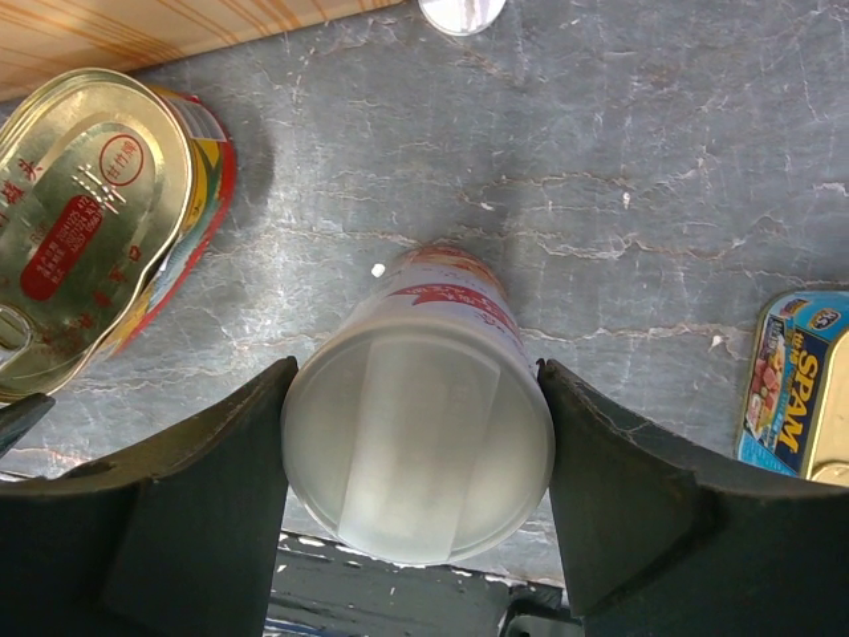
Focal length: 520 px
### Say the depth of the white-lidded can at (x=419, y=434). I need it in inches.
4.6 inches

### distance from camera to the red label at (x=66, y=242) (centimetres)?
19.7 centimetres

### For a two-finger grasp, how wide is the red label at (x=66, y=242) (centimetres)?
1.4 centimetres

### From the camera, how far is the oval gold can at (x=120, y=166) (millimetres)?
187 millimetres

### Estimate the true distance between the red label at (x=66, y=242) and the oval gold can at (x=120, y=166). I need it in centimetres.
3.8 centimetres

